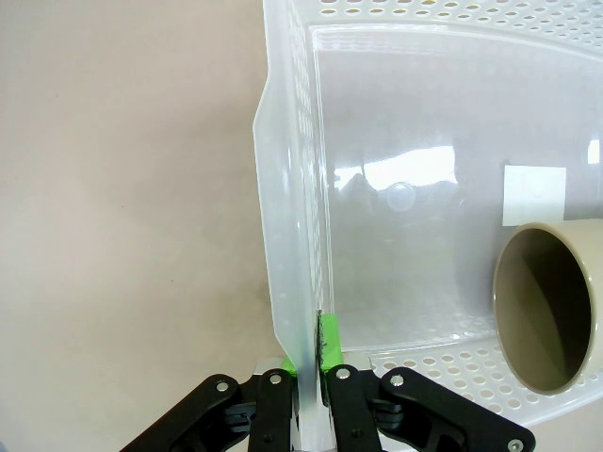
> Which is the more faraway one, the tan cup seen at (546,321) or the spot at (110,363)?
The spot at (110,363) is deeper.
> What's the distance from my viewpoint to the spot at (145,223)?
182 mm, roughly.
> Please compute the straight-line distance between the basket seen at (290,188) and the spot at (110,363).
Somewhere around 208 mm.
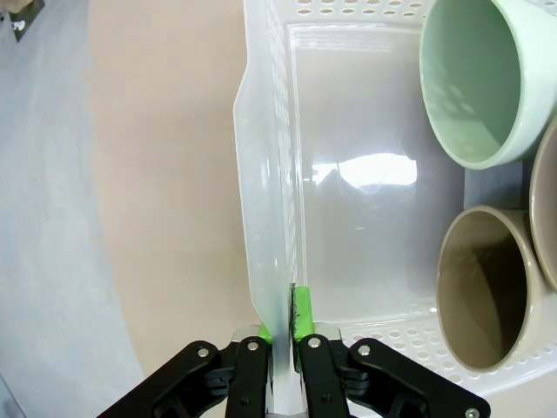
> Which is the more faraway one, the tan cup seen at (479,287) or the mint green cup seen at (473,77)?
The tan cup is deeper.
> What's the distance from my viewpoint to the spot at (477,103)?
139 mm, roughly.
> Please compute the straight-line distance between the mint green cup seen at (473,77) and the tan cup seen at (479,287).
Somewhere around 121 mm.
